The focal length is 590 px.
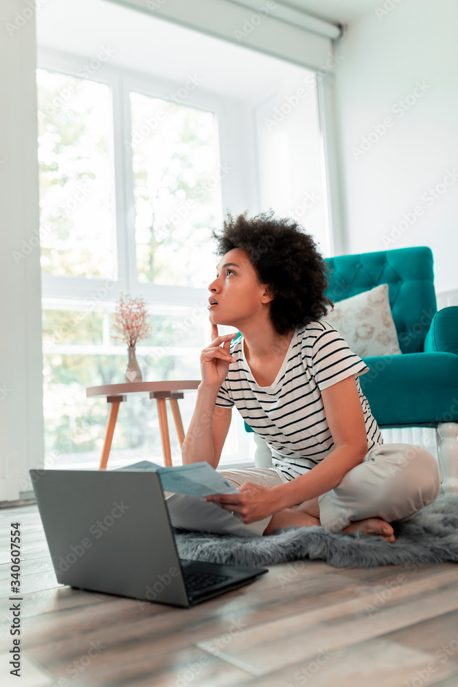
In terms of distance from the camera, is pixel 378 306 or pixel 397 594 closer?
pixel 397 594

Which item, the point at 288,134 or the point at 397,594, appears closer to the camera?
the point at 397,594

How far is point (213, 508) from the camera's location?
1.23 metres

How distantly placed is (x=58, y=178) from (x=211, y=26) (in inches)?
49.0

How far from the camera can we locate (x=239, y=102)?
13.5 ft

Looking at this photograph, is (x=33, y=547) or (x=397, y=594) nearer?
(x=397, y=594)

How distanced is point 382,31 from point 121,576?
143 inches

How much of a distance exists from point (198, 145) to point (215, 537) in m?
3.20

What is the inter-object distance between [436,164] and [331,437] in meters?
2.40

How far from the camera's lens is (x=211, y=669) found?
64 cm

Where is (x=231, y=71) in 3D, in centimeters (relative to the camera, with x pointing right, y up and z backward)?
(1, 176, -379)

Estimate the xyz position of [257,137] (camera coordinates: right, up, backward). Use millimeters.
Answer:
(200, 1432, -4070)

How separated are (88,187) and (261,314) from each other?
238cm

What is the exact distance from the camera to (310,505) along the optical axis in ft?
4.49

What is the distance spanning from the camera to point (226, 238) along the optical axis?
147 cm

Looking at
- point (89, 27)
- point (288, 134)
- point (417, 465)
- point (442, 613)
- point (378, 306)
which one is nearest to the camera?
point (442, 613)

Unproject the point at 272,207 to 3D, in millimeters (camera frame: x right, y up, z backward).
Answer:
(301, 928, -4012)

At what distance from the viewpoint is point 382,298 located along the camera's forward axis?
241 centimetres

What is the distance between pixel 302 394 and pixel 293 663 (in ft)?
2.34

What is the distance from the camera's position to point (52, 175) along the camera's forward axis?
10.9 ft

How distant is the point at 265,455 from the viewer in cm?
217

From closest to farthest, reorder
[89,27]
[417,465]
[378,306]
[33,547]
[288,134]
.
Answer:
[417,465] < [33,547] < [378,306] < [89,27] < [288,134]

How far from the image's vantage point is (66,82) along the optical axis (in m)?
3.43
